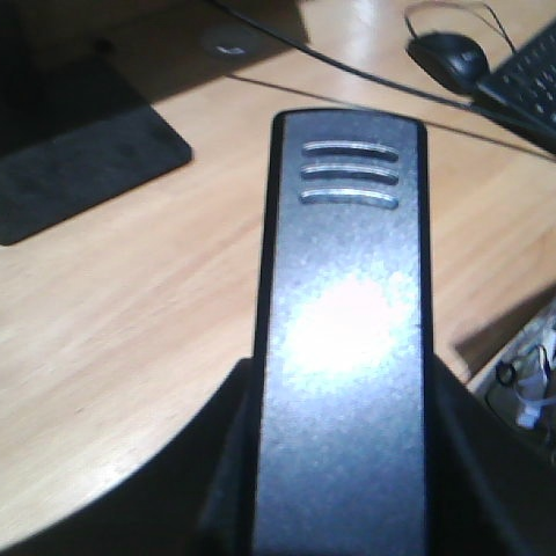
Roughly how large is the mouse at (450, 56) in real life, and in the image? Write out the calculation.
Actual size ≈ 5.8 cm
Edges: (433, 77), (467, 37)
Size in the image = √((467 − 433)² + (77 − 37)²) = 52 px
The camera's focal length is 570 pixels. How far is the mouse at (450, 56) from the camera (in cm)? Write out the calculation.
Distance = focal length × actual size ÷ size in the image = 570 × 5.8 ÷ 52 = 63.6 cm
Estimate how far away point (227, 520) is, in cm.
6.4
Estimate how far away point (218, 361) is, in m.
0.389
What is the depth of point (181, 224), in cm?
45.9
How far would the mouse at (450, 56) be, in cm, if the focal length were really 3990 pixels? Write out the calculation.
Distance = focal length × actual size ÷ size in the image = 3990 × 5.8 ÷ 52 = 445.0 cm
